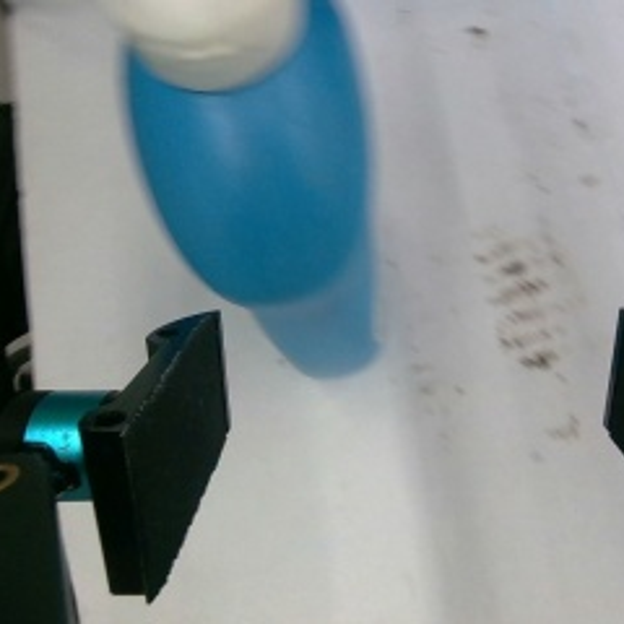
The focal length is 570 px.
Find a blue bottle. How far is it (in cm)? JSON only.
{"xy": [253, 149], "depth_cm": 10.8}
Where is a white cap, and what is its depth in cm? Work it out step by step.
Location: (211, 45)
Edge pixels: (133, 45), (295, 45)
Apparent size = 295 - 133 = 162 px
True size: about 2.9 cm
Depth = focal length * true size / apparent size = 570 * 2.9 / 162 = 10.2 cm
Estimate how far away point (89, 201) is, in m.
0.297
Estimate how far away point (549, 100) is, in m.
0.295
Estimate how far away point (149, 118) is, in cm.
11.0
